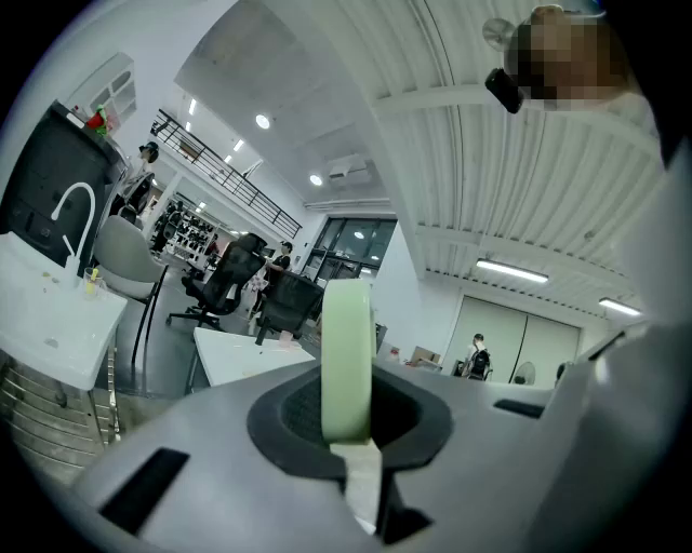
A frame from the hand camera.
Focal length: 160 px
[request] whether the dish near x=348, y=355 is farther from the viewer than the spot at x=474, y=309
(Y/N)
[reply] N
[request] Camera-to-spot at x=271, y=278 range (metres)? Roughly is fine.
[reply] 2.8
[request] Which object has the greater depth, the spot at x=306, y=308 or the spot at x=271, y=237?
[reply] spot at x=271, y=237
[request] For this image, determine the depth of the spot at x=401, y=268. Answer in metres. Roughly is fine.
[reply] 4.5
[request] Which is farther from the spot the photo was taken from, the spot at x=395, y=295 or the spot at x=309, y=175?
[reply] spot at x=309, y=175
